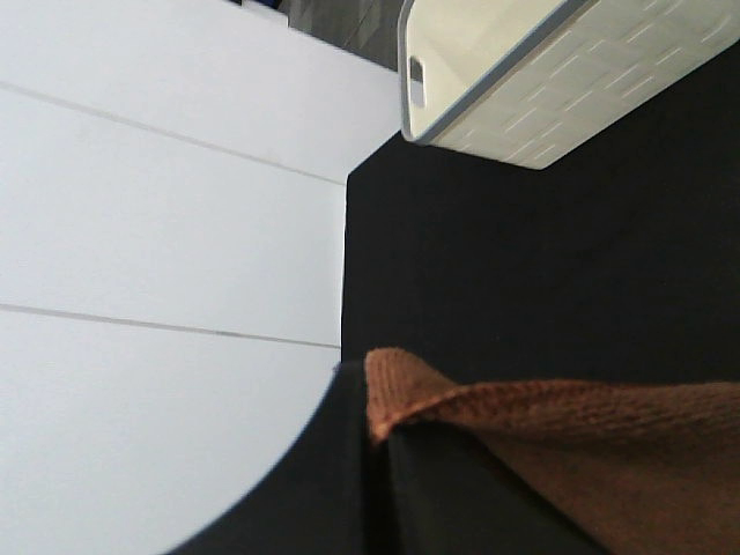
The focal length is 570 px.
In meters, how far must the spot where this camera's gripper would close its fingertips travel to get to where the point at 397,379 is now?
0.018

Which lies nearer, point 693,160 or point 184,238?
point 693,160

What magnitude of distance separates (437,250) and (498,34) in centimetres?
36.4

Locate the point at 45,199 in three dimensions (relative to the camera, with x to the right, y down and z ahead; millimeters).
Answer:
(-571, -94, 1021)

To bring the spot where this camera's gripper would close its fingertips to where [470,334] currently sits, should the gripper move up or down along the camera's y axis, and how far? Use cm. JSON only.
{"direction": "down", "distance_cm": 9.7}

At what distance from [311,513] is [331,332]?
1189 millimetres

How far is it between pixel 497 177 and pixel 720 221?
0.368m

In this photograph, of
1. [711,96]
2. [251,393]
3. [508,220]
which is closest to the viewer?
[711,96]

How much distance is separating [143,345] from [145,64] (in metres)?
0.595

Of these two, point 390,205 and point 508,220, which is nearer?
point 508,220

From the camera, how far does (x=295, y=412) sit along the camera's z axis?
1.143 metres

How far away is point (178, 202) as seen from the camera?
3.773 feet

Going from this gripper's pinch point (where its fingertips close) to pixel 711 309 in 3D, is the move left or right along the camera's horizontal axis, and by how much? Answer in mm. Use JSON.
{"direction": "right", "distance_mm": 338}

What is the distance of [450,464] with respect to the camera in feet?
0.258

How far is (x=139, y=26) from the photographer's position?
123.3cm

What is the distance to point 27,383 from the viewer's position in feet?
3.001

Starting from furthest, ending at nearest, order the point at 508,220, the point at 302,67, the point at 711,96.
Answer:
the point at 302,67 → the point at 508,220 → the point at 711,96

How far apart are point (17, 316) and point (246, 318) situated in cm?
39.0

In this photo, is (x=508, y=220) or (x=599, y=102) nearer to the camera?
(x=599, y=102)

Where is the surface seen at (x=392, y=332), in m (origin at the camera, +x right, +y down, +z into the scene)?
(0.047, 0.154, 1.095)

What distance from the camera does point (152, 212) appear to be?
1.115 m

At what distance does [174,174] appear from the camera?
1.165 meters

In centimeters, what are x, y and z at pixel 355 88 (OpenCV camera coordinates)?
(-3.3, -43.7, 152.2)

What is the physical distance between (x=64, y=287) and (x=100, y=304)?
0.064 m

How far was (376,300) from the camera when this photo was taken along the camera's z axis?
3.850 feet

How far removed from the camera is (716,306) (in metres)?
0.563

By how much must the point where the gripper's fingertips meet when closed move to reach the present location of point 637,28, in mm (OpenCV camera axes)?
(263, -250, 442)
